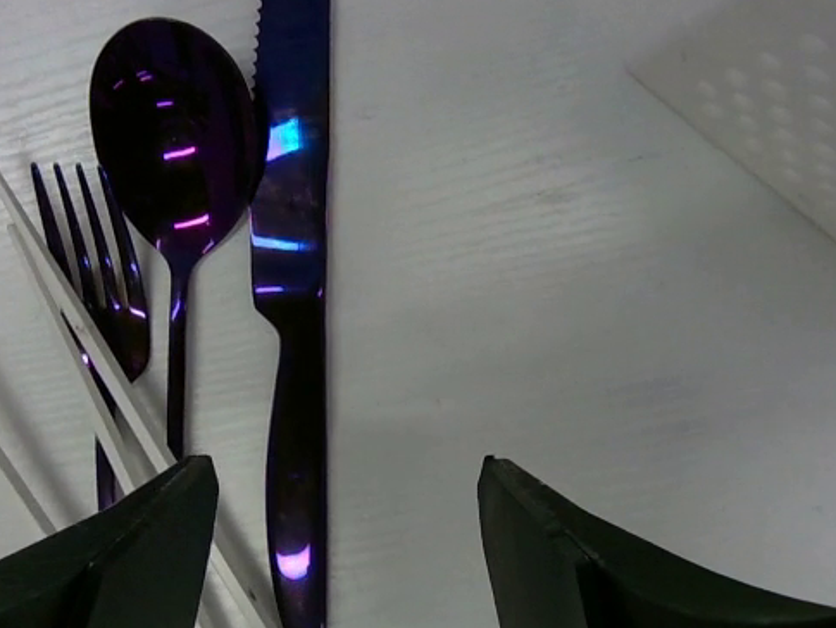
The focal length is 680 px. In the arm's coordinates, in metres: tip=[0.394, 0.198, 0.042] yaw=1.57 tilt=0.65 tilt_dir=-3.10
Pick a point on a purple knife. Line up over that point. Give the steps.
Purple knife: at (293, 313)
Spot straight below the gripper: (350, 427)
Error right in the picture ≈ -0.015 m
Error up in the picture ≈ 0.031 m
Picture right, in the arm's axes = (cos(yaw), sin(yaw)) = (cos(1.57), sin(1.57)) = (0.001, 1.000)
Picture up, in the arm's axes = (-sin(yaw), cos(yaw)) = (-1.000, 0.001)
Move = error right · picture right + error up · picture up = -0.015 · (0.001, 1.000) + 0.031 · (-1.000, 0.001) = (-0.031, -0.015) m
New position = tip + move = (0.394, 0.198) + (-0.031, -0.015) = (0.363, 0.183) m
Distance to move = √((-0.031)² + (-0.015)²) = 0.034 m
Lined up already (within 0.02 m)? 0.034 ≥ 0.02, so no
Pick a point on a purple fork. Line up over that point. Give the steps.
Purple fork: at (123, 321)
Spot straight below the gripper: (350, 427)
Error right in the picture ≈ -0.060 m
Error up in the picture ≈ 0.029 m
Picture right, in the arm's axes = (cos(yaw), sin(yaw)) = (cos(1.57), sin(1.57)) = (0.001, 1.000)
Picture up, in the arm's axes = (-sin(yaw), cos(yaw)) = (-1.000, 0.001)
Move = error right · picture right + error up · picture up = -0.060 · (0.001, 1.000) + 0.029 · (-1.000, 0.001) = (-0.029, -0.060) m
New position = tip + move = (0.394, 0.198) + (-0.029, -0.060) = (0.365, 0.138) m
Distance to move = √((-0.029)² + (-0.060)²) = 0.067 m
Lined up already (within 0.02 m)? 0.067 ≥ 0.02, so no
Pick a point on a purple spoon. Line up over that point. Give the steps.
Purple spoon: at (169, 123)
Spot straight below the gripper: (350, 427)
Error right in the picture ≈ -0.038 m
Error up in the picture ≈ 0.075 m
Picture right, in the arm's axes = (cos(yaw), sin(yaw)) = (cos(1.57), sin(1.57)) = (0.001, 1.000)
Picture up, in the arm's axes = (-sin(yaw), cos(yaw)) = (-1.000, 0.001)
Move = error right · picture right + error up · picture up = -0.038 · (0.001, 1.000) + 0.075 · (-1.000, 0.001) = (-0.075, -0.038) m
New position = tip + move = (0.394, 0.198) + (-0.075, -0.038) = (0.319, 0.160) m
Distance to move = √((-0.075)² + (-0.038)²) = 0.084 m
Lined up already (within 0.02 m)? 0.084 ≥ 0.02, so no
